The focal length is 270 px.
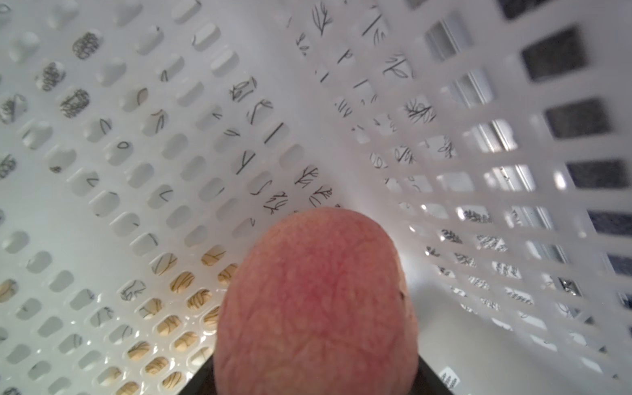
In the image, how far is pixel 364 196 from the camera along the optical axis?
0.11 meters

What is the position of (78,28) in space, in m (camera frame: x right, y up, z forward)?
(-0.078, 0.051, 0.090)

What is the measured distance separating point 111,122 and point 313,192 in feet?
0.25

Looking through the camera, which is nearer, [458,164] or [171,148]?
[458,164]

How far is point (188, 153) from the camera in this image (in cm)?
10.1

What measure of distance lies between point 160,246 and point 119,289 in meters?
0.02

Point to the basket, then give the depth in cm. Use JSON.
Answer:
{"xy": [87, 134], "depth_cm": 9.4}

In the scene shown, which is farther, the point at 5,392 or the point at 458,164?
the point at 5,392

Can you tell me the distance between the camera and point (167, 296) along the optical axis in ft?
0.35

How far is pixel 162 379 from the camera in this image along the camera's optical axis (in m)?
0.11

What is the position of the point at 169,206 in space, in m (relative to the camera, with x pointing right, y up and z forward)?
(-0.056, -0.003, 0.103)

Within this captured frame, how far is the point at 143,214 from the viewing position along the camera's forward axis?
4.00 inches

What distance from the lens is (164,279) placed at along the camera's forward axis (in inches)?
4.20

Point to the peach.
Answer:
(316, 318)

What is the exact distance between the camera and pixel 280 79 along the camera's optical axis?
3.88 inches

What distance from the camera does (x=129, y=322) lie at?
10.7cm

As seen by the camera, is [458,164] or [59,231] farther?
[59,231]

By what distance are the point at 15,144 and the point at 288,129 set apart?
0.305ft
